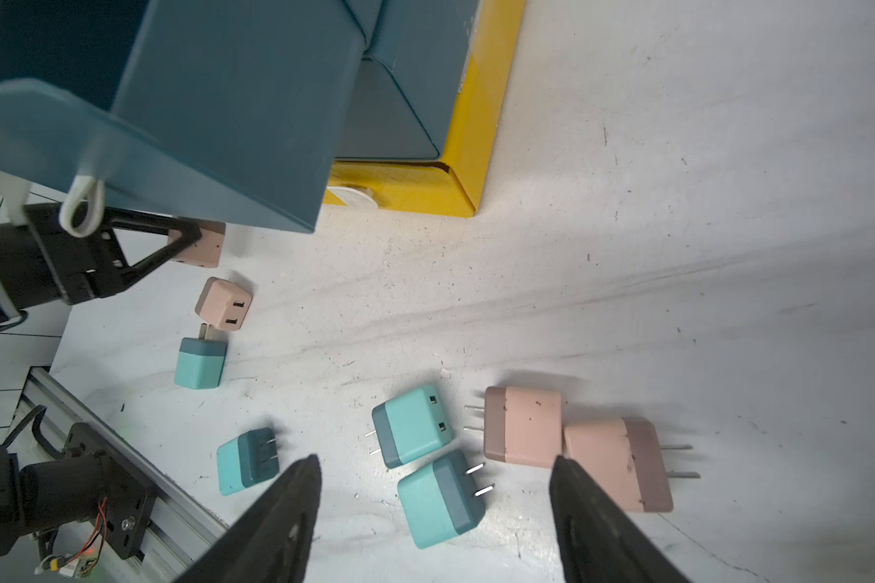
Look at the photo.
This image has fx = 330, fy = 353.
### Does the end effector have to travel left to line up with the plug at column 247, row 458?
yes

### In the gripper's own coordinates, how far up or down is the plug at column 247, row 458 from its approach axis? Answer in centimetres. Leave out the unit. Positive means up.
-15.4

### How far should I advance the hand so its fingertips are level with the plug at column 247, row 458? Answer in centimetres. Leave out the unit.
12.5

